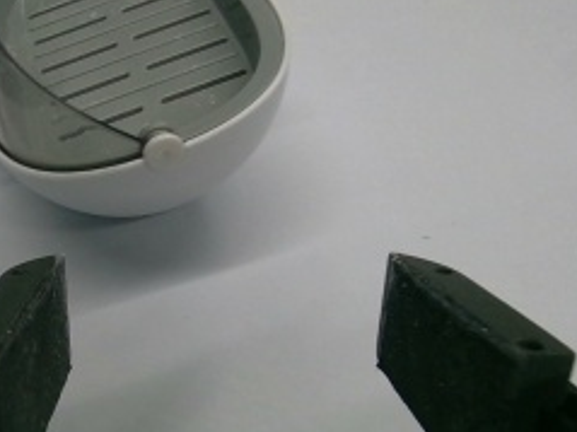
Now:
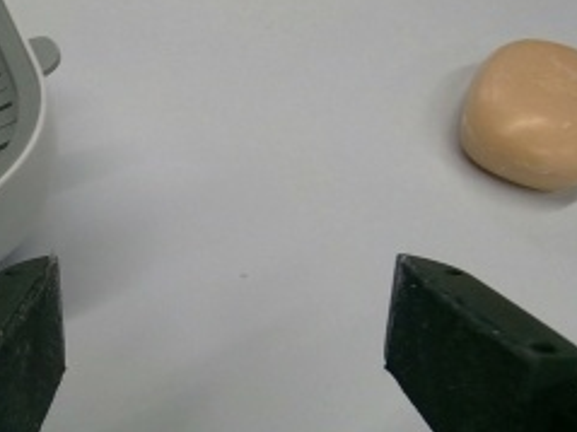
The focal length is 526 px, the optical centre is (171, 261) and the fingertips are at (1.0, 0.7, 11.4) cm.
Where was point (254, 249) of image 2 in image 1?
[434, 213]
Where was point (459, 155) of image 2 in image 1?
out of view
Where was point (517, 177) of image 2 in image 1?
out of view
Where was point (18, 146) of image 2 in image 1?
[264, 77]
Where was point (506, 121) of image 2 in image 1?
out of view
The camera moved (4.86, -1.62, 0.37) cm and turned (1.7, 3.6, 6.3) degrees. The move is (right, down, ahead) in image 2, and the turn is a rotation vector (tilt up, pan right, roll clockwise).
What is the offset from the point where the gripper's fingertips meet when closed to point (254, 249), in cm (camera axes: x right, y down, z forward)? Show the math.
Same point in image 1: (434, 213)
Lens distortion: small
Corrected for the turn = (434, 213) rotated by (-1.7, -3.6, -6.3) degrees = (388, 204)
Disparity in x = 388 − 254 = 134 px
Pixels from centre = 388 − 171 = 217 px
Depth = (focal length × move right − pixels from centre × move ahead) / disparity = (526 × 4.86 − 217 × 0.37) / 134 = (2556.36 − 80.29) / 134 = 2476.07 / 134 = 18.5 cm
Right of the camera = (x − centre x) × depth / focal length = (254 − 171) × 18.5 / 526 = 2.9 cm
Down from the camera = (y − centre y) × depth / focal length = (249 − 261) × 18.5 / 526 = -0.4 cm
Offset = (right, down, depth) − fingertips = (2.9, -0.4, 18.5) − (1.0, 0.7, 11.4) = (1.9, -1.1, 7.1) cm
Would closing now pinch that exact spot? no
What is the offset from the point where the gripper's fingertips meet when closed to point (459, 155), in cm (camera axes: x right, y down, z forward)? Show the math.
Same point in image 1: out of view, so can't triangulate
Estimated depth ≈ 22.3 cm
Right of the camera = (x − centre x) × depth / focal length = (459 − 171) × 22.3 / 526 = 12.2 cm
Down from the camera = (y − centre y) × depth / focal length = (155 − 261) × 22.3 / 526 = -4.5 cm
Offset = (right, down, depth) − fingertips = (12.2, -4.5, 22.3) − (1.0, 0.7, 11.4) = (11.2, -5.2, 10.9) cm
Would closing now pinch that exact spot? no
